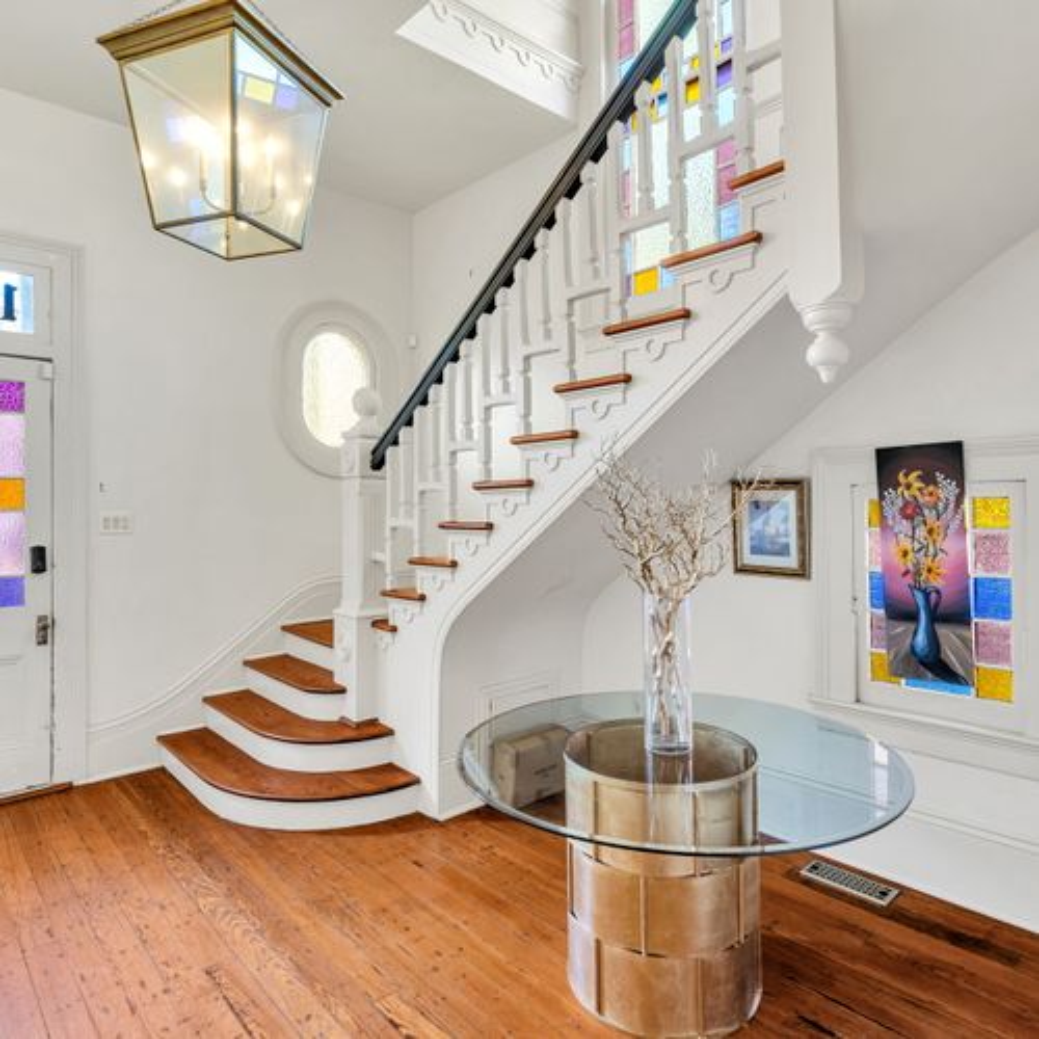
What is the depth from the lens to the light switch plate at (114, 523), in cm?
365.4
